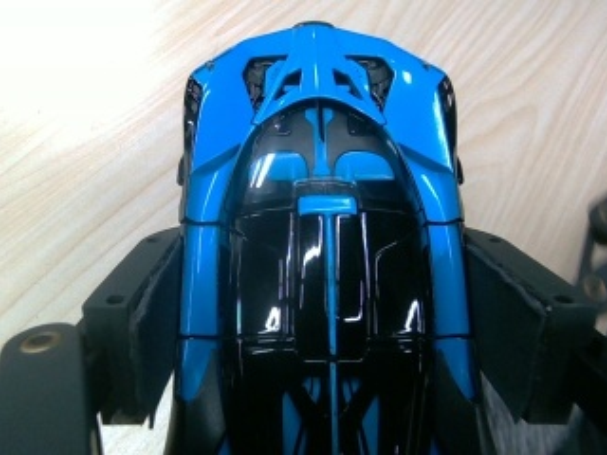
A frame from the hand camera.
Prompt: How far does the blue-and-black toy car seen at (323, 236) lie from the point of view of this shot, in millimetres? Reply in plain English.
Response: The blue-and-black toy car seen at (323, 236) appears at a camera distance of 80 mm.

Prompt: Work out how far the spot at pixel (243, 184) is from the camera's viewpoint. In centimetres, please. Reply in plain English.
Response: Seen from the camera, the spot at pixel (243, 184) lies at a depth of 8 cm.

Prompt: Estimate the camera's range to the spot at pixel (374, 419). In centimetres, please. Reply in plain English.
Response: The camera is separated from the spot at pixel (374, 419) by 8 cm.

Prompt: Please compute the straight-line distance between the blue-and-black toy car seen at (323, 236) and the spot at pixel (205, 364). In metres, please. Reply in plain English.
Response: The estimated distance from the spot at pixel (205, 364) to the blue-and-black toy car seen at (323, 236) is 0.03 m.

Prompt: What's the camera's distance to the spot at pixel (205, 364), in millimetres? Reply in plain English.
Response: In this image, the depth of the spot at pixel (205, 364) is roughly 78 mm.

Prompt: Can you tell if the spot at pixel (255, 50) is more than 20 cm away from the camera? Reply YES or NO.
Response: NO

